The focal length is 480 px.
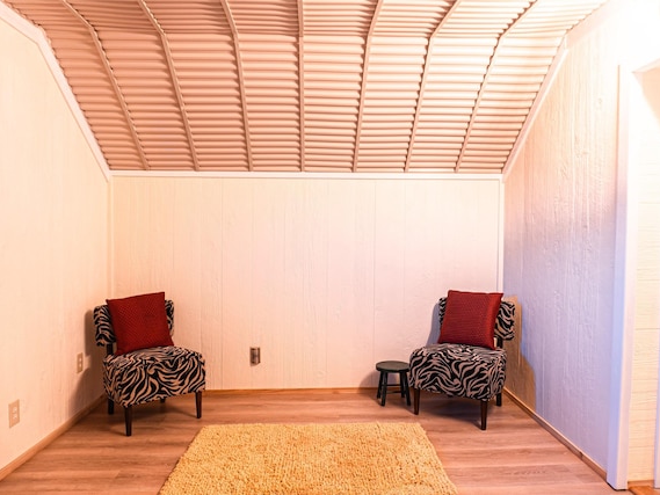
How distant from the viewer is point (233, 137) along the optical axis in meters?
3.65

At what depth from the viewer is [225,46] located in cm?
306

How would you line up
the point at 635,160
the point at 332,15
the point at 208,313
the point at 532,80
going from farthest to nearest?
the point at 208,313 → the point at 532,80 → the point at 332,15 → the point at 635,160

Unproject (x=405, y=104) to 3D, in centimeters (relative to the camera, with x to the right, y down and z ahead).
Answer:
(55, -103, 347)

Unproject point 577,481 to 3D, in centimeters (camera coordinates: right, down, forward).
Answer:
(130, 123, 252)

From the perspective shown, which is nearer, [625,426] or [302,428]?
[625,426]

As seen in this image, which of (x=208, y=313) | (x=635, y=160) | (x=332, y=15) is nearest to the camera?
(x=635, y=160)

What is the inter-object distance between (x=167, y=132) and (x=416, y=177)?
2.02m

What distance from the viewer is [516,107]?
3497 mm

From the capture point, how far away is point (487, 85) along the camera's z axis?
11.0ft

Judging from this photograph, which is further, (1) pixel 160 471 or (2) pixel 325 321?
(2) pixel 325 321

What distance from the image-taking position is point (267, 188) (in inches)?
157

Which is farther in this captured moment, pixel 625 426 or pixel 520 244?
pixel 520 244

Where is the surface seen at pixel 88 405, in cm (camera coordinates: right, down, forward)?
(-177, 115, 351)

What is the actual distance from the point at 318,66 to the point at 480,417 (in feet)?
8.69

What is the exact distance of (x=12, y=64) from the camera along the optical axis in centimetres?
265

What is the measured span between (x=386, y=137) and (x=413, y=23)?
0.95 m

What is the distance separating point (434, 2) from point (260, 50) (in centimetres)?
111

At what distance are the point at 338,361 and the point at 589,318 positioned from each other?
6.57 ft

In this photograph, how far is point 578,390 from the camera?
2.84 meters

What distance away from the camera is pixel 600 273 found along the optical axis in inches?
104

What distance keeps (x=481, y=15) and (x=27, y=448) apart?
3631mm

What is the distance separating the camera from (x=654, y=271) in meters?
2.40
